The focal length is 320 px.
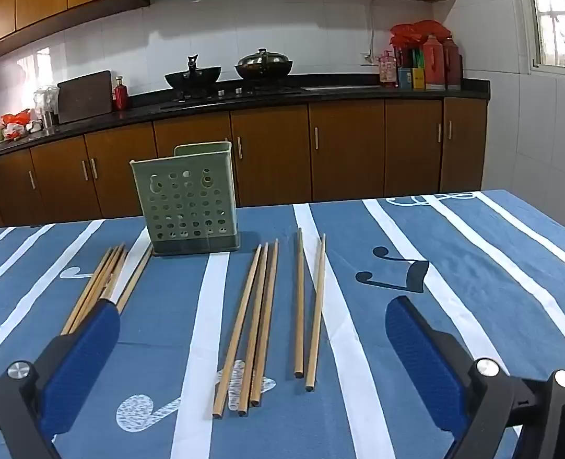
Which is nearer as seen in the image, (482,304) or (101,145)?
(482,304)

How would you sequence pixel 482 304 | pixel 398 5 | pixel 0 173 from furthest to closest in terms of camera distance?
pixel 398 5 → pixel 0 173 → pixel 482 304

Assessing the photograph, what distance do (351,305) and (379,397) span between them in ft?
0.389

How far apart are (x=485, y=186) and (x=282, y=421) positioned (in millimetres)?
2089

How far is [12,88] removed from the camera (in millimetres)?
1563

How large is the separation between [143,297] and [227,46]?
1.880m

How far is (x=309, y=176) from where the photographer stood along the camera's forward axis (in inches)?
63.98

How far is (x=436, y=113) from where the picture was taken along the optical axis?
5.142ft

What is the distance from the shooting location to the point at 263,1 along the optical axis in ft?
5.456

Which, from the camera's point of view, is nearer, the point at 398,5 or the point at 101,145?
the point at 101,145

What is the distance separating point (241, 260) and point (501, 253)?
1.239 ft

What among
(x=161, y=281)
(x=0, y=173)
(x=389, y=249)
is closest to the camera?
(x=161, y=281)

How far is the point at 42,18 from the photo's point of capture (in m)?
1.149

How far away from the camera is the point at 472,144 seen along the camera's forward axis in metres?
1.680

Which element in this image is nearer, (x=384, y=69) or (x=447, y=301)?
(x=447, y=301)

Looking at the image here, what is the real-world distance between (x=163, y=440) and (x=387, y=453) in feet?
0.534

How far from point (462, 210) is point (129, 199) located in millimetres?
1508

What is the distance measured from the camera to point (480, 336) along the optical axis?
26.4 cm

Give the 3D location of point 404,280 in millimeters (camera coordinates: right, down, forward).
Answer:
(147, 62, 364)

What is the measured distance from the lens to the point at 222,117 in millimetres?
1433

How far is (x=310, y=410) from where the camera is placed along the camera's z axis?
221mm

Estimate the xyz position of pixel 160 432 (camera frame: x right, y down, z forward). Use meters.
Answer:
(-0.089, 0.158, 0.197)

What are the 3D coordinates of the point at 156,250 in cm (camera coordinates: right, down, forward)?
(-18.1, 3.2, 44.0)
